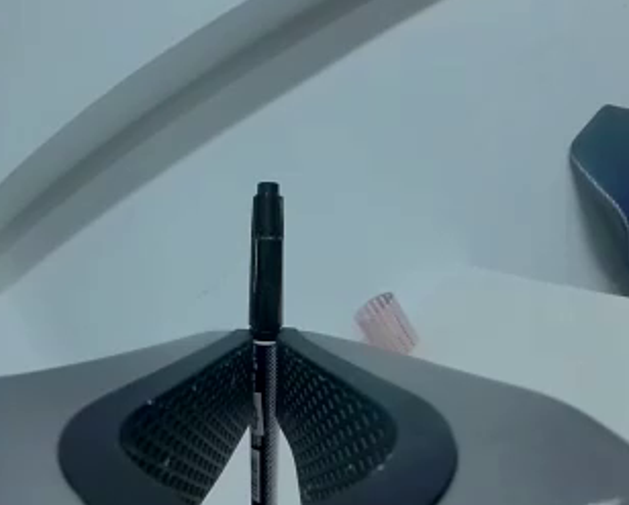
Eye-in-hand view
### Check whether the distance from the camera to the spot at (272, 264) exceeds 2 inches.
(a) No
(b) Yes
b

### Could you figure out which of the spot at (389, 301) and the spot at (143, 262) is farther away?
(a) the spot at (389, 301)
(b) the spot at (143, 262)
b

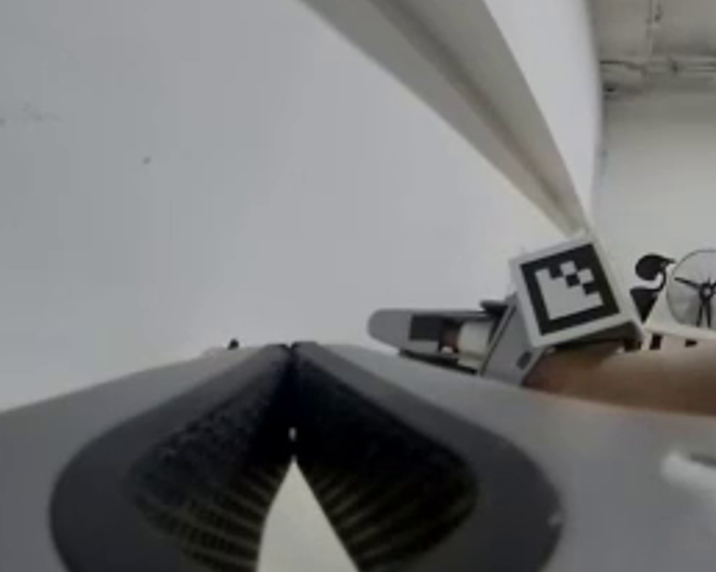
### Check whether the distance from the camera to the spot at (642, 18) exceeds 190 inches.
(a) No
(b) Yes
a

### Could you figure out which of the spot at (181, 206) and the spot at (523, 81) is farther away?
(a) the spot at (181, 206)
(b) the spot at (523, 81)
b

